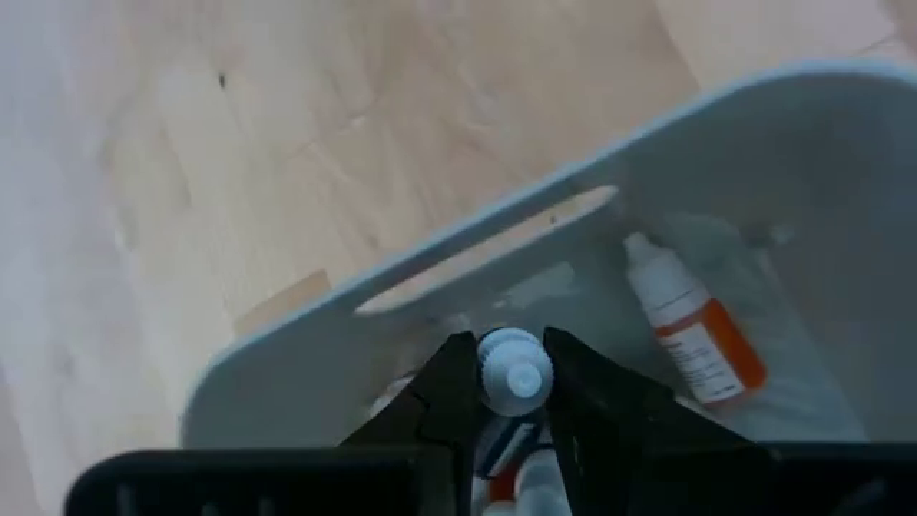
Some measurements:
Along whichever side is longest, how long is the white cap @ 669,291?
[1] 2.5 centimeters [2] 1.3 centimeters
[1]
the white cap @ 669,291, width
1.4 centimeters
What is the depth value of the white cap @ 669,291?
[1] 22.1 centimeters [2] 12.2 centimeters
[2]
